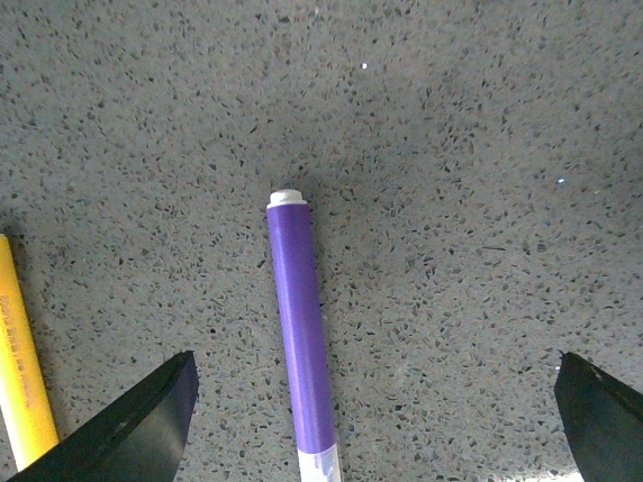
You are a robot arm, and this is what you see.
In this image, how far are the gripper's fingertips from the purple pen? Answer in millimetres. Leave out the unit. 66
